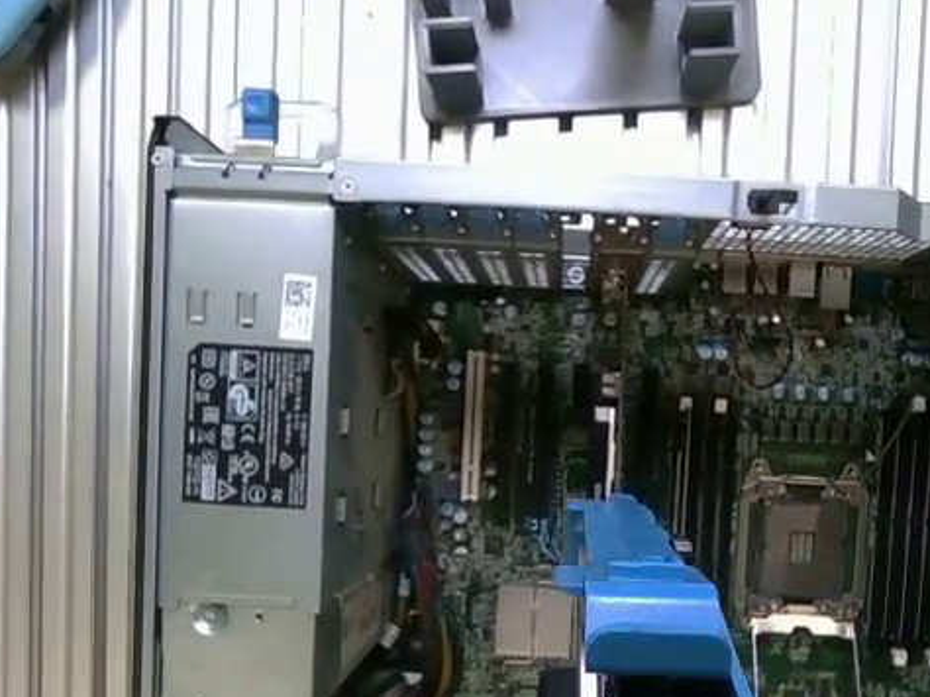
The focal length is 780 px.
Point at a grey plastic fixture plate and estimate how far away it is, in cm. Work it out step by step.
Pixel: (509, 52)
Edges: (418, 53), (758, 53)
Apparent span = 758 - 418 = 340 px
Real span ≈ 20.4 cm
Distance = focal length · real span / apparent span = 780 · 20.4 / 340 = 46.8 cm
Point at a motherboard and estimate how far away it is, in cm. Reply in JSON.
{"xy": [770, 405], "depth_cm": 46.4}
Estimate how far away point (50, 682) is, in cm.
49.4
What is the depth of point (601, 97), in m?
0.47
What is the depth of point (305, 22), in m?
0.47
